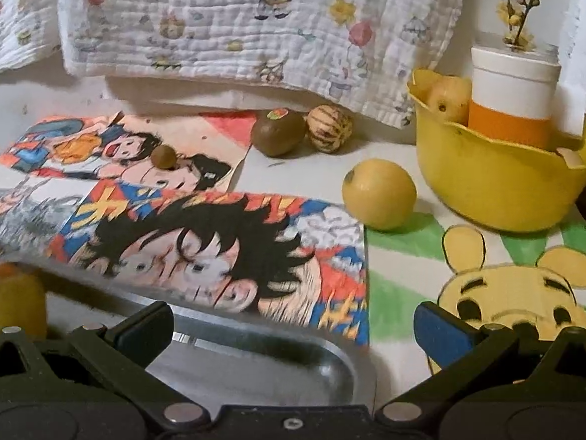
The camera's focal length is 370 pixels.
After a horizontal mirror of the image, is the orange-and-white cup found to the right or left of the striped fruit at [329, 124]?
left
An arm moving in from the image's left side grabs the first object it reaches horizontally. Which is it, the orange-and-white cup or the striped fruit at [329, 124]?
the striped fruit
Leaving out the nearer of the orange-and-white cup and the striped fruit at [329, 124] to the camera, is the orange-and-white cup the one left?
no
In a depth image where larger numbers mean farther from the camera, which would have the smaller value, the striped fruit at [329, 124] or the orange-and-white cup?
the orange-and-white cup
